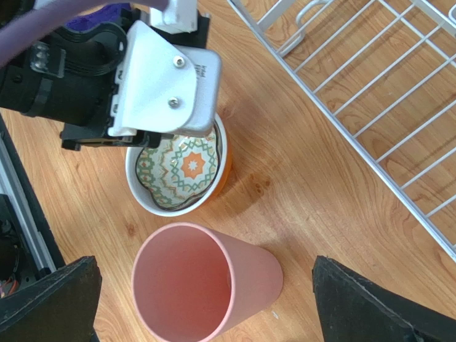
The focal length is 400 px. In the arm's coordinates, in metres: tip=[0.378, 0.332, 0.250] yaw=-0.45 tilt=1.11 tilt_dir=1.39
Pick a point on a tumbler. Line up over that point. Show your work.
Tumbler: pixel (188, 281)
Where the gripper would land: (331, 275)
Gap right in the image: about -0.109 m
Gap up in the image: about -0.005 m
Image right, in the arm's axes = (cos(yaw), sin(yaw)) = (cos(-0.45), sin(-0.45)) = (0.900, -0.435)
Image up, in the arm's axes = (-sin(yaw), cos(yaw)) = (0.435, 0.900)
Move = gap right * image right + gap up * image up = -0.109 * (0.900, -0.435) + (-0.005) * (0.435, 0.900) = (-0.100, 0.043) m
New position = tip + move = (0.378, 0.332) + (-0.100, 0.043) = (0.278, 0.375) m
Distance to move = sqrt((-0.100)^2 + 0.043^2) = 0.109 m
Already lined up (within 0.02 m)? 0.109 >= 0.02, so no
